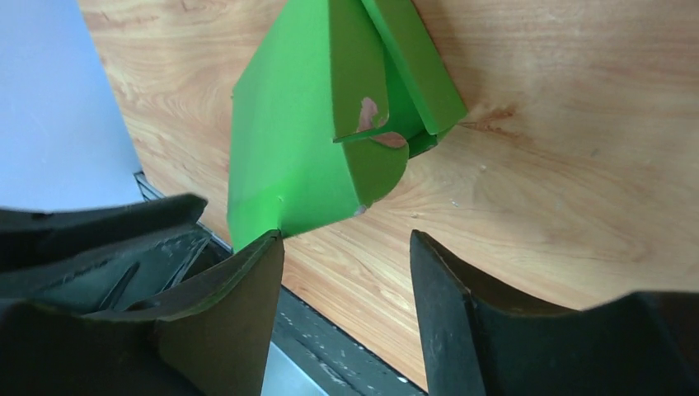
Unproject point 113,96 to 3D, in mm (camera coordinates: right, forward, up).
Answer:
(-384, 579, 165)

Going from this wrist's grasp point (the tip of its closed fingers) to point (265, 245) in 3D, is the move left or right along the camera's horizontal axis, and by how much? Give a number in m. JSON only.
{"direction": "left", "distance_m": 0.022}

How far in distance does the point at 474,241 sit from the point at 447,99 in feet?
0.231

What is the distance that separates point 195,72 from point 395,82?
239 millimetres

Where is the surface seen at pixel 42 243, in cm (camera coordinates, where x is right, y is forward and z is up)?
(-15.6, 18.0, -2.5)

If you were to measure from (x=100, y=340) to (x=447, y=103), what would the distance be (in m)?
0.126

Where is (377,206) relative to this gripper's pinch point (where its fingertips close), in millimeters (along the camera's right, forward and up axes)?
(24, 59, 12)

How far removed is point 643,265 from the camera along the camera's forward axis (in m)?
0.121

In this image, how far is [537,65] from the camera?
0.120 m

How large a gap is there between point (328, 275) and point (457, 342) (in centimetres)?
20.8

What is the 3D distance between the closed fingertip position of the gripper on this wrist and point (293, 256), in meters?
0.176

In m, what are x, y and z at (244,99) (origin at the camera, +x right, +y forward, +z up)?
(-0.053, 0.186, 0.051)

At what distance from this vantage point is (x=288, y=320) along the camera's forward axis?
381mm

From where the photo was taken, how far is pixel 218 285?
0.088 metres

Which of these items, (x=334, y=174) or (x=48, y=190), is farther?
(x=48, y=190)

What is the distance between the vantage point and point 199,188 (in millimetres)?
427

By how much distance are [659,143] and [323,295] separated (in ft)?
0.824

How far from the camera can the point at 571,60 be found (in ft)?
0.367

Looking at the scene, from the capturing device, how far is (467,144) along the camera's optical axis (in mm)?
150

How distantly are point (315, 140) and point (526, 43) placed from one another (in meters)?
0.079

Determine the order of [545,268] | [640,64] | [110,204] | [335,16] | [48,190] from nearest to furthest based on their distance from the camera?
[640,64] < [335,16] < [545,268] < [48,190] < [110,204]

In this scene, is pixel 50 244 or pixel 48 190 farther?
pixel 48 190

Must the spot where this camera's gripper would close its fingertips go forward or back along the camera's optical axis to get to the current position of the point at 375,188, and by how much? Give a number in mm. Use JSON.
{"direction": "back", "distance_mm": 36}

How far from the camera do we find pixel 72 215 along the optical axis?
0.620 feet

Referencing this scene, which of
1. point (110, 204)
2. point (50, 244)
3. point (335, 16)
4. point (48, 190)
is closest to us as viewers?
point (335, 16)

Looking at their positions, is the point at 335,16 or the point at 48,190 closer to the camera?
the point at 335,16

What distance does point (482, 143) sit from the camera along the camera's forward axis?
5.72 inches
